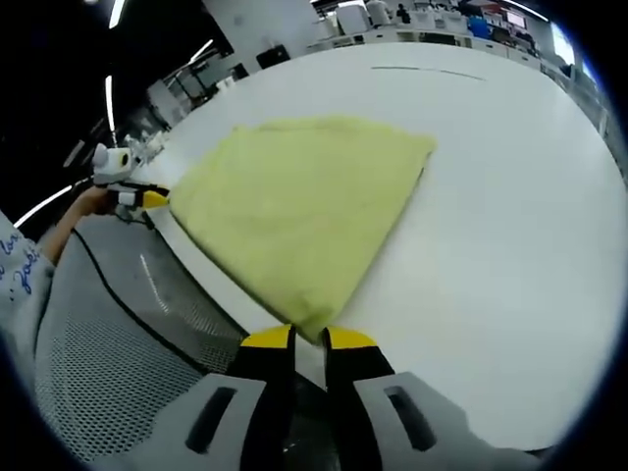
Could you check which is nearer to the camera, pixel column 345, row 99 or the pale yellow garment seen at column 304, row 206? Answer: the pale yellow garment seen at column 304, row 206
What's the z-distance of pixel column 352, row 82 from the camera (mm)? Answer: 337 millimeters
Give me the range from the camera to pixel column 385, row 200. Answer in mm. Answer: 145 millimeters
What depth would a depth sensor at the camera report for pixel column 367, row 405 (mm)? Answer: 47 millimeters
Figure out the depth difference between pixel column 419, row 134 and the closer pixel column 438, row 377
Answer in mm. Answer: 104 millimeters
